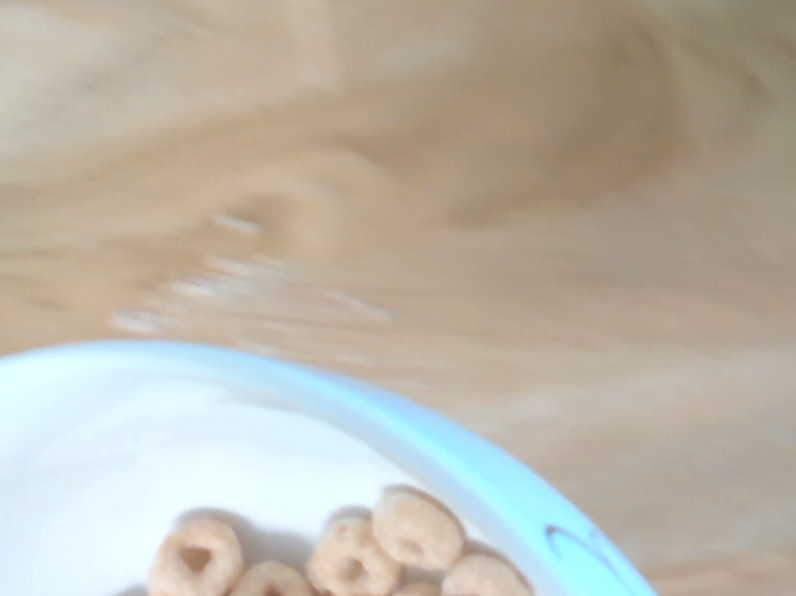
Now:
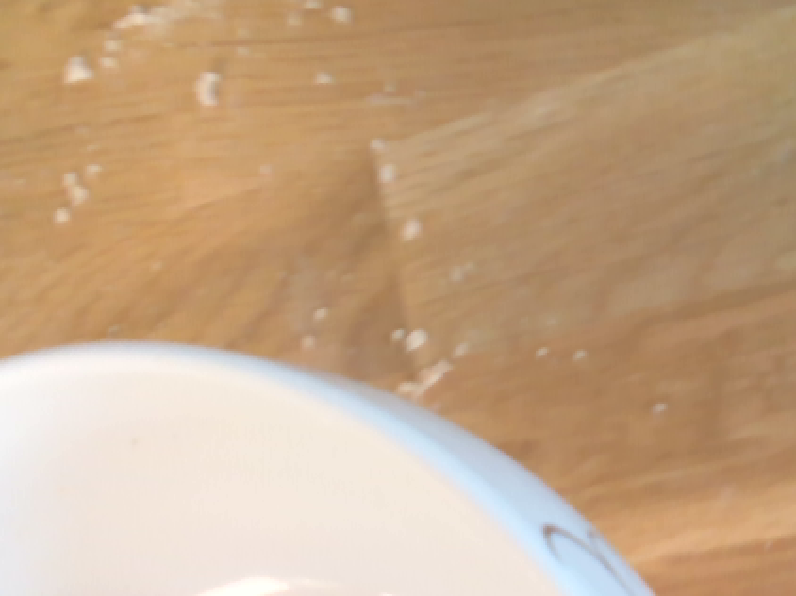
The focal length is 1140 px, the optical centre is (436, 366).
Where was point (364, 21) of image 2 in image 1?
[393, 320]
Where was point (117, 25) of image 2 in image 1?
[176, 291]
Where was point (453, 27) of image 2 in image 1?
[467, 335]
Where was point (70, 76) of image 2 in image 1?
[125, 329]
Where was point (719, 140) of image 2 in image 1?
[669, 449]
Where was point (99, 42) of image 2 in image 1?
[154, 304]
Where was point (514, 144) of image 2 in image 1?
[511, 432]
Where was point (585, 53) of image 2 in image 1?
[570, 370]
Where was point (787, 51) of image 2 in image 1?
[719, 391]
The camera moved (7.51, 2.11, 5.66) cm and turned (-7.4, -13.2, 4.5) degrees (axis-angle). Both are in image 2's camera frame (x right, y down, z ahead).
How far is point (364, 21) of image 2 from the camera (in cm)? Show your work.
Same point in image 1: (393, 320)
Lens distortion: small
Corrected for the turn = (393, 320) rotated by (7.4, 13.2, -4.5) degrees = (650, 161)
Shift in x = 650 - 364 = 286 px
Pixels from centre = 650 - 436 = 214 px
Depth = (focal length × move right - pixels from centre × move ahead) / shift = (1140 × 7.51 - 214 × 5.66) / 286 = (8561.4 - 1211.24) / 286 = 7350.16 / 286 = 25.7 cm
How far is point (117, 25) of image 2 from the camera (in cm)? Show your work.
Same point in image 1: (176, 291)
Lens distortion: small
Corrected for the turn = (176, 291) rotated by (7.4, 13.2, -4.5) degrees = (430, 155)
Shift in x = 430 - 117 = 313 px
Pixels from centre = 430 - 436 = -6 px
Depth = (focal length × move right - pixels from centre × move ahead) / shift = (1140 × 7.51 - (-6) × 5.66) / 313 = (8561.4 - (-33.96)) / 313 = 8595.36 / 313 = 27.5 cm
